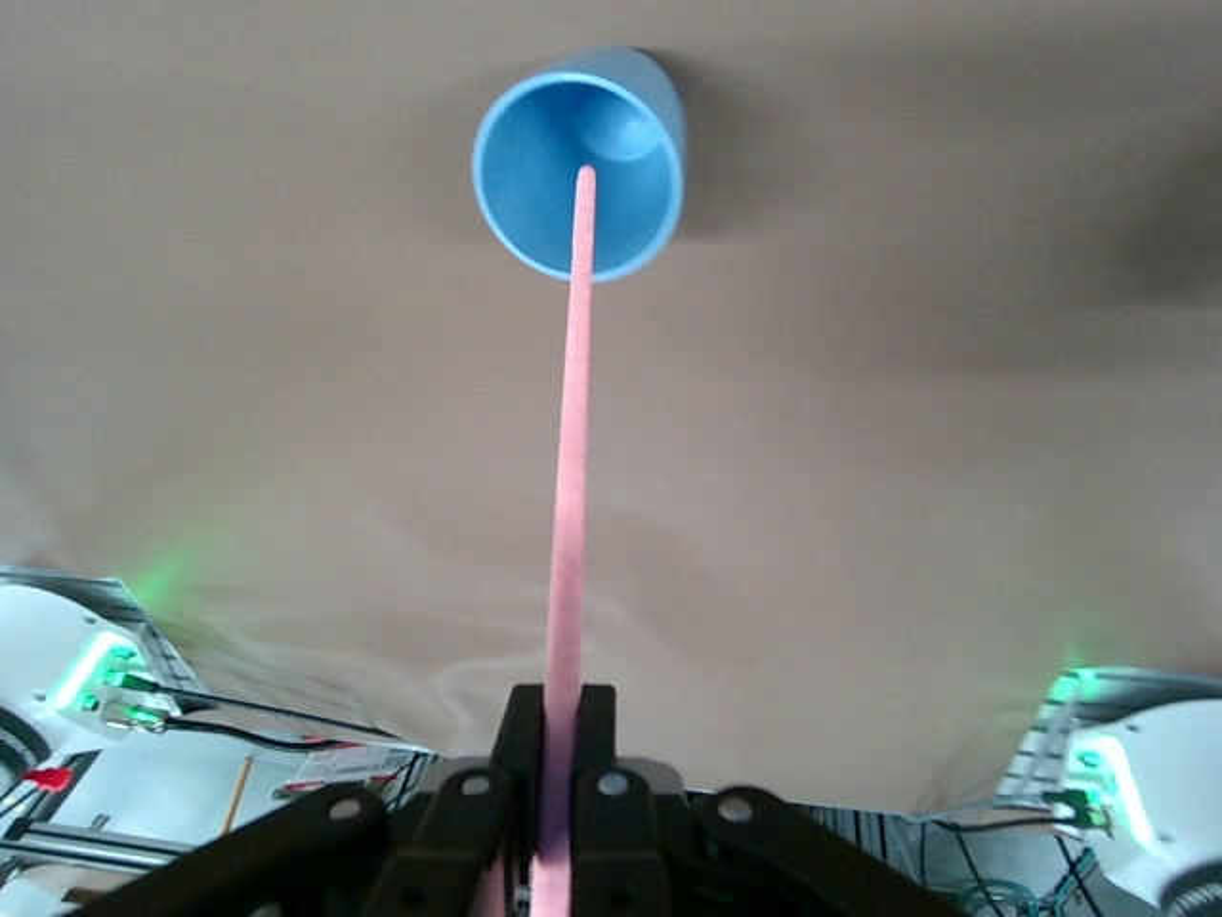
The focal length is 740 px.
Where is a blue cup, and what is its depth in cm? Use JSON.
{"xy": [604, 109], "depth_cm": 33.1}
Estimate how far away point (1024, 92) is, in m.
0.327
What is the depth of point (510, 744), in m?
0.133
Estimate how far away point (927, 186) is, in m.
0.359
